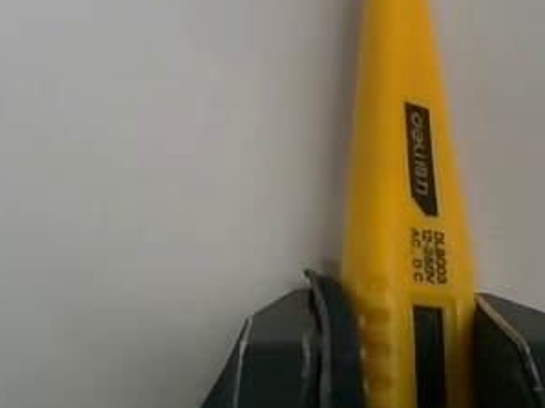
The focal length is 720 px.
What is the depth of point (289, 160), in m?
0.102
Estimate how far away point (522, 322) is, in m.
0.085
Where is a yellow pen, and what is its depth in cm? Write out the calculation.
Location: (397, 121)
Opposite edges: (344, 292), (473, 283)
Size in the image = sqrt((473 - 344)**2 + (292 - 283)**2) = 129 px
Actual size ~ 1.8 cm
Distance = focal length * actual size / size in the image = 720 * 1.8 / 129 = 10.0 cm
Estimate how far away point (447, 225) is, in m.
0.097
